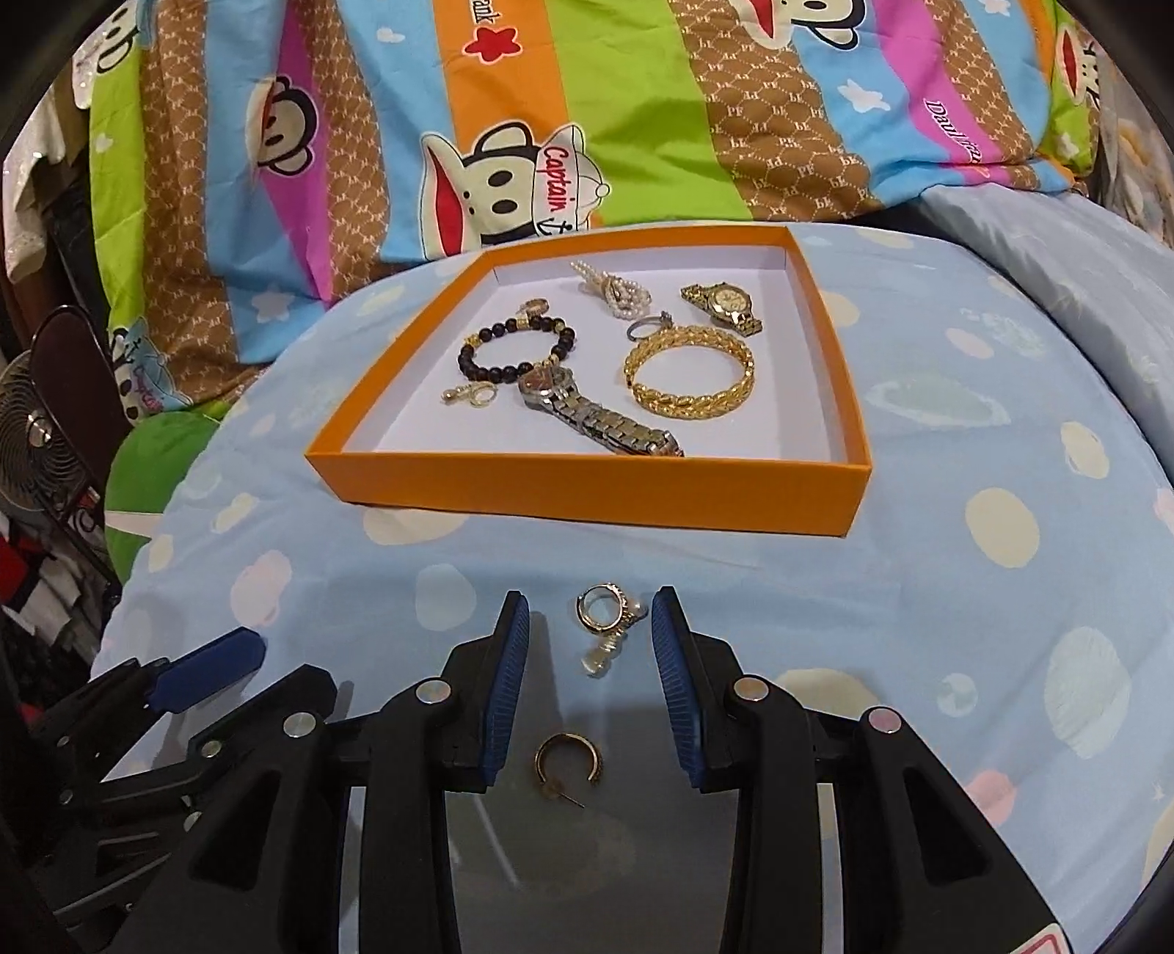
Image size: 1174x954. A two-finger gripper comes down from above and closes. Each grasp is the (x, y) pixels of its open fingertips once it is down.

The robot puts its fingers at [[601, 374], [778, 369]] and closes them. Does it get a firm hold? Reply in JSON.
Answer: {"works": true}

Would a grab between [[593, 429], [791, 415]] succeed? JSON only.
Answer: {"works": false, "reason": "slips"}

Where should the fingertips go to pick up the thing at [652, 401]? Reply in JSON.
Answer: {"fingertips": [[602, 377], [776, 367]]}

